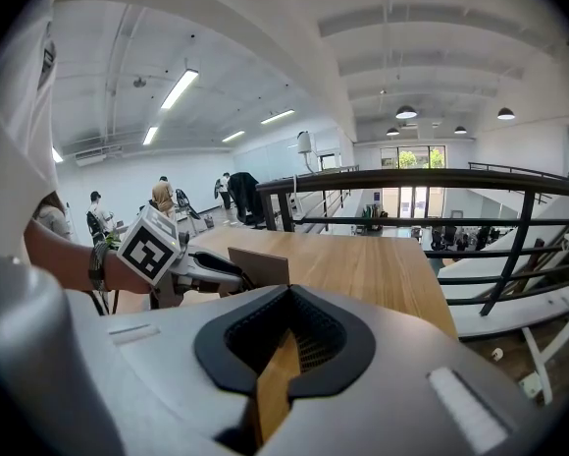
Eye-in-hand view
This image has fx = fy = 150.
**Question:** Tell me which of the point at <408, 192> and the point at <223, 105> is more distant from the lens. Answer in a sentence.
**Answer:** Seen from the camera, of the point at <408, 192> and the point at <223, 105> the further one is the point at <408, 192>.

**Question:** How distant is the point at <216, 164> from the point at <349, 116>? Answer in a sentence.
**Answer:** Measured in 3D, the distance from the point at <349, 116> to the point at <216, 164> is 529 centimetres.

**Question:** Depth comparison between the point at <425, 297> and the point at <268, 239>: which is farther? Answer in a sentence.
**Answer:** Of the point at <425, 297> and the point at <268, 239>, the one sitting further away is the point at <268, 239>.

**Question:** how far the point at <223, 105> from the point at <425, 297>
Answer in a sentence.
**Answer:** A string stretched from the point at <223, 105> to the point at <425, 297> would measure 554 centimetres.

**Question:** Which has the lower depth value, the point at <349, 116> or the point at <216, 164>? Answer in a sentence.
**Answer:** Of the point at <349, 116> and the point at <216, 164>, the one in front from the camera's view is the point at <349, 116>.

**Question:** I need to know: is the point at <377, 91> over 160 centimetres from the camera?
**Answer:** Yes

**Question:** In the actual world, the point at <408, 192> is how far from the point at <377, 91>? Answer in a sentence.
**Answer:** The segment joining the point at <408, 192> and the point at <377, 91> has a length of 405 centimetres.

